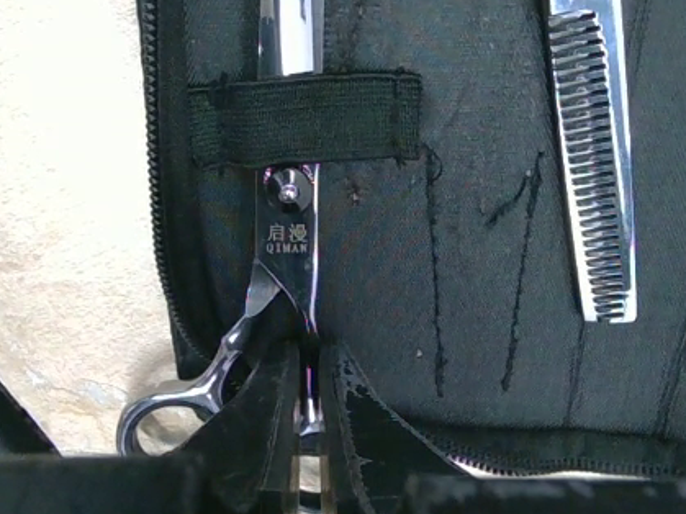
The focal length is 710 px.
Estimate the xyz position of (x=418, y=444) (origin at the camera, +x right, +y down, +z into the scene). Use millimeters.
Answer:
(9, 23, 90)

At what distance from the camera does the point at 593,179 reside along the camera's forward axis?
0.135 metres

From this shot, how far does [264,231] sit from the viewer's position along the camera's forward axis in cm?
13.9

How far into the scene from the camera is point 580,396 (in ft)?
0.519

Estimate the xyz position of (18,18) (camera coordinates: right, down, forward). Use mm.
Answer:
(-57, -42, 121)

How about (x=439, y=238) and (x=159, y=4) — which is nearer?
(x=159, y=4)

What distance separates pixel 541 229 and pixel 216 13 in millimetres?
74

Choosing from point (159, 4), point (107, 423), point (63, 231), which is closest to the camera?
point (159, 4)

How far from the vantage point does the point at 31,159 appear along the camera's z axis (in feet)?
0.433

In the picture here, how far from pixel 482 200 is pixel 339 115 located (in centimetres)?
3.3

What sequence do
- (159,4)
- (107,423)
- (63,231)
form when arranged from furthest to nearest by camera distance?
(107,423) → (63,231) → (159,4)

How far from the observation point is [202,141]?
13.1cm

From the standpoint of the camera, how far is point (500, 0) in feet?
0.403

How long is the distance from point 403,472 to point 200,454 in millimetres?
24

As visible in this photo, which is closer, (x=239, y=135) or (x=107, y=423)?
(x=239, y=135)

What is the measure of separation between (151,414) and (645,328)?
0.109 meters

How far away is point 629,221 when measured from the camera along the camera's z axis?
13.8 centimetres

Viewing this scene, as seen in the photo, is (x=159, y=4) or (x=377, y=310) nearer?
(x=159, y=4)

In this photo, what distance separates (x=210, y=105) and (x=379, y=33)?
0.033 m

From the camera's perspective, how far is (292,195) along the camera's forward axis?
0.137 metres

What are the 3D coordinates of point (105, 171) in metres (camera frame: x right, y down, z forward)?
(-0.045, -0.016, 0.134)

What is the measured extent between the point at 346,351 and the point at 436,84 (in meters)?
0.053

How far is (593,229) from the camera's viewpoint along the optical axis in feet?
0.458
